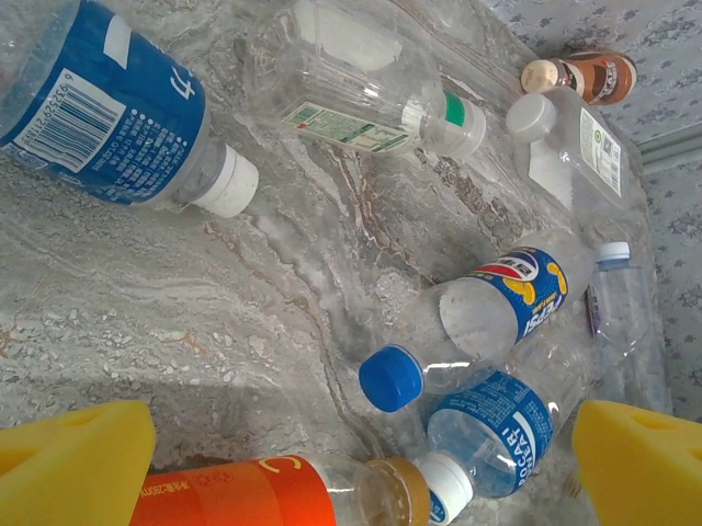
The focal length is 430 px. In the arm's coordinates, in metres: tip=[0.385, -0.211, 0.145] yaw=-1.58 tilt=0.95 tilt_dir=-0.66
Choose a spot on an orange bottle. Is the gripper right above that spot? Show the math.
Orange bottle: pixel (241, 493)
Spot straight below the gripper: (174, 400)
Error right in the picture ≈ 0.010 m
Error up in the picture ≈ -0.030 m
Picture right, in the arm's axes = (cos(yaw), sin(yaw)) = (cos(-1.58), sin(-1.58)) = (-0.009, -1.000)
Picture up, in the arm's axes = (-sin(yaw), cos(yaw)) = (1.000, -0.009)
Move = error right × picture right + error up × picture up = 0.010 × (-0.009, -1.000) + (-0.030) × (1.000, -0.009) = (-0.030, -0.010) m
New position = tip + move = (0.385, -0.211) + (-0.030, -0.010) = (0.355, -0.221) m
Length of the move = √((-0.030)² + (-0.010)²) = 0.032 m
Lined up (within 0.02 m)? 0.032 ≥ 0.02, so no
